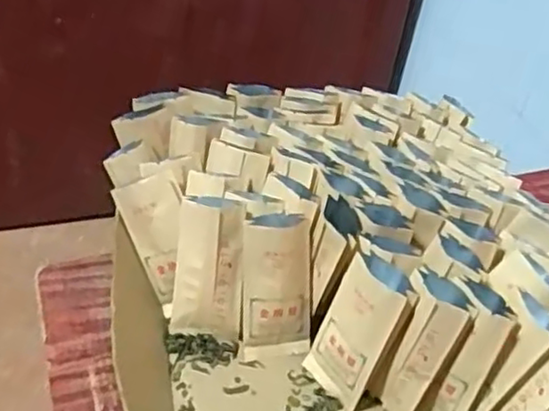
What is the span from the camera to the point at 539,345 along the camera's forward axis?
43.0 centimetres

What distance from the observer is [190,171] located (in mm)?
515

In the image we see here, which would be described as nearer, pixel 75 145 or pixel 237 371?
pixel 237 371

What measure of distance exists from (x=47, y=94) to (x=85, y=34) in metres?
0.11

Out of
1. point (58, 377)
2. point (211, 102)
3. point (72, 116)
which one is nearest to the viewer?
point (58, 377)

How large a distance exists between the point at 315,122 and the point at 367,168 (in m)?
0.07

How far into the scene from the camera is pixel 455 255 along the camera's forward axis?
1.531ft

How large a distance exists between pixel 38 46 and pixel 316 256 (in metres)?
0.70

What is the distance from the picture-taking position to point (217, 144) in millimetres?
531

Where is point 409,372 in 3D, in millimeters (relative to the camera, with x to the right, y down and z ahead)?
(92, 113, 456)

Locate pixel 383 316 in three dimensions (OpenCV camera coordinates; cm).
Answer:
(7.1, 7.2, 43.6)

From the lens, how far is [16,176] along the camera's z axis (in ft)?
3.72

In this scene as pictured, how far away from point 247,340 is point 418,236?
0.488 ft

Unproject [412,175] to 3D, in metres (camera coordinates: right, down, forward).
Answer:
(0.110, -0.024, 0.527)

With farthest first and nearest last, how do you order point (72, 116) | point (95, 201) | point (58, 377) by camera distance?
point (95, 201)
point (72, 116)
point (58, 377)

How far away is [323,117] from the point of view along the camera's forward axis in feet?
1.87

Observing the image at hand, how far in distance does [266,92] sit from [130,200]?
6.48 inches

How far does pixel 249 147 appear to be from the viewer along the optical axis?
53.3 centimetres

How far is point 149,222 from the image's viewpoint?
19.81 inches

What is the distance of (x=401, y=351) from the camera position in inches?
17.96

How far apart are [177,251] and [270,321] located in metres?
0.09

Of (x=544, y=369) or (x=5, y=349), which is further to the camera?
(x=5, y=349)

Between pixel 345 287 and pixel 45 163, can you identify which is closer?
pixel 345 287
